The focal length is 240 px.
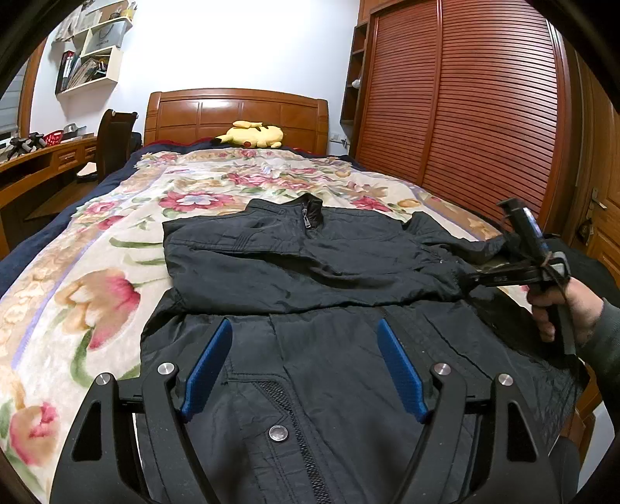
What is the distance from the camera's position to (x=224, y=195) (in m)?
0.62

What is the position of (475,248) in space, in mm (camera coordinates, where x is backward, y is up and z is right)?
(-420, 25, 367)

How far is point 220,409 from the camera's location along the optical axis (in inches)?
5.53

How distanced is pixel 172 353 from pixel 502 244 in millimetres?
650

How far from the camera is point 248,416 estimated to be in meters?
0.14

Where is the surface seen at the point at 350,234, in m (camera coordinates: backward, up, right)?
(-0.470, 0.050, 0.092)

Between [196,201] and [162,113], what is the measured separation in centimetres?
136.2

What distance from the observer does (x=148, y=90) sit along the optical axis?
1164mm

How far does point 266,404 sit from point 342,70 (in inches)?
90.34

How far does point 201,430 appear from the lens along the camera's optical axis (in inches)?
4.74

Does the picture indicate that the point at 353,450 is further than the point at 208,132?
No

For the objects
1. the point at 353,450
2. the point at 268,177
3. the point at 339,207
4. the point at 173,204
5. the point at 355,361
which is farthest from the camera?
the point at 268,177

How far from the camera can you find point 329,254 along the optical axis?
35.1 cm

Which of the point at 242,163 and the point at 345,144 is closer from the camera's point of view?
the point at 242,163

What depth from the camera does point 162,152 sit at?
1.14 m

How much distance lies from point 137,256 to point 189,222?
10.2 cm

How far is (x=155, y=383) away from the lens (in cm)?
6.2

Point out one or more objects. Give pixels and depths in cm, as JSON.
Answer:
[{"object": "headboard", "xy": [236, 112], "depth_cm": 144.6}, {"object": "jacket", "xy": [310, 271], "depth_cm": 30.2}]
